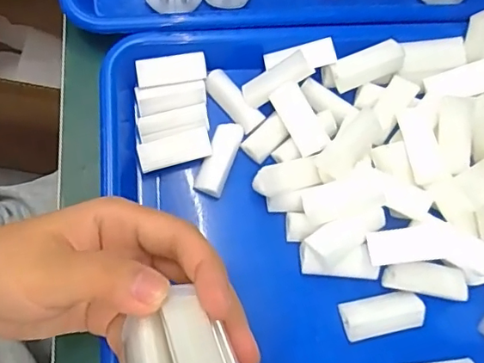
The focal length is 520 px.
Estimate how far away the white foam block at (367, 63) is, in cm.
33.7
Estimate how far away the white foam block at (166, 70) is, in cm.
34.1
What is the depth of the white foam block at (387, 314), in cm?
30.0
